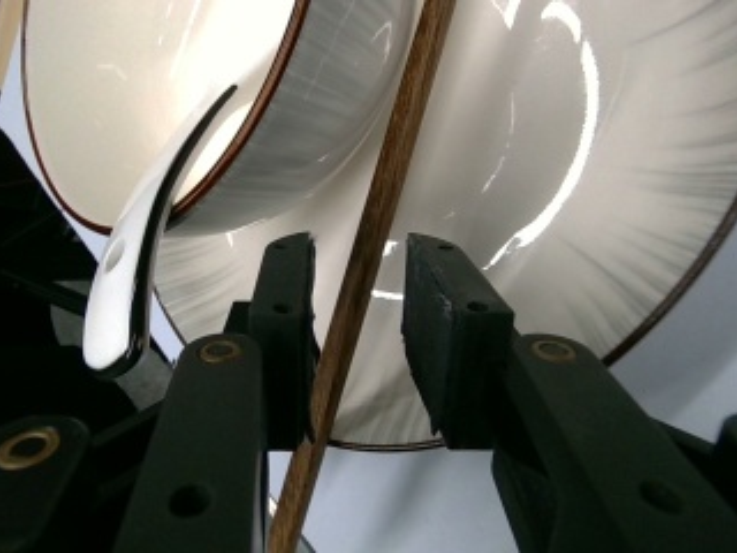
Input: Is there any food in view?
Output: No, there is no food in view.
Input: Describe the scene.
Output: A black two-fingered gripper is seen above glossy white dishes with brown rims. A thin brown wooden stick runs between its fingers, and a white spoon with a black edge rests in the bowl at the upper left. The dishes sit on a pale surface.
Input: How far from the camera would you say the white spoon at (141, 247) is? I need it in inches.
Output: I'd estimate 3.3 inches.
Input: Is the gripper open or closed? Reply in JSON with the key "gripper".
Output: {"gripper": "open"}
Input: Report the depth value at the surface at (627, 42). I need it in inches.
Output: Around 4.4 inches.
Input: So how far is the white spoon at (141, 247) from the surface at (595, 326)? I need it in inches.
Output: Somewhere around 3.4 inches.
